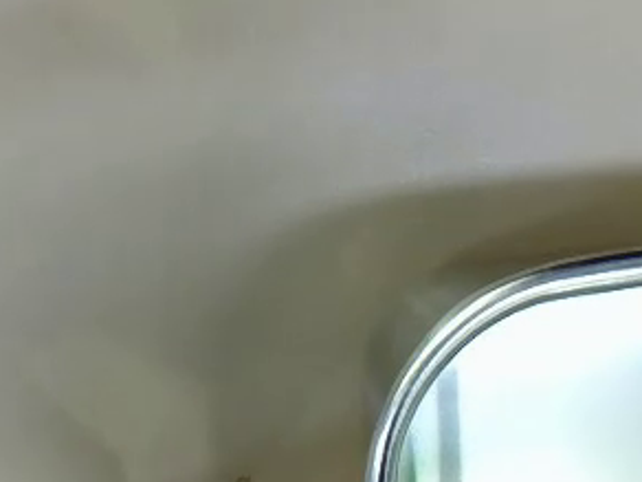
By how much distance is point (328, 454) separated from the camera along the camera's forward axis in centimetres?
15.8

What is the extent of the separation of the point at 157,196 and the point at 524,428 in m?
0.089

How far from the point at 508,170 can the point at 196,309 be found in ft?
0.219

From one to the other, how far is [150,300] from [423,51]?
0.070 meters

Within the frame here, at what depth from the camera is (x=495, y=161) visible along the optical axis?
0.154 metres

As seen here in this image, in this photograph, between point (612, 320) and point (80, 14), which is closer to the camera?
point (80, 14)

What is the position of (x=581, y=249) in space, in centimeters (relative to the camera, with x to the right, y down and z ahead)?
(5.4, 0.1, 15.9)

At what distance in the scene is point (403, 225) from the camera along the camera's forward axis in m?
0.154

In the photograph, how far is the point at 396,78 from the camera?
150mm

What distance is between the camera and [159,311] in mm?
150

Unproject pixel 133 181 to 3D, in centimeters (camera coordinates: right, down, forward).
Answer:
(-3.5, -1.1, 14.6)

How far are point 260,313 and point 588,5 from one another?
91 mm

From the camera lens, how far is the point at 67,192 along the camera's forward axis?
0.475 ft

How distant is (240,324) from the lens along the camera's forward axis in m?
0.153

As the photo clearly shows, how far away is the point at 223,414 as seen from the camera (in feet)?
0.507

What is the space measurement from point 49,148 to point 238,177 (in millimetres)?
36

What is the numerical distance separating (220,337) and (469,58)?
0.072 metres

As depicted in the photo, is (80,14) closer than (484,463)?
Yes

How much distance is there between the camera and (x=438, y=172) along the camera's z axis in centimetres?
15.3

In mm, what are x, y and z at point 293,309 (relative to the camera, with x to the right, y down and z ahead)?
(-5, 13, 153)
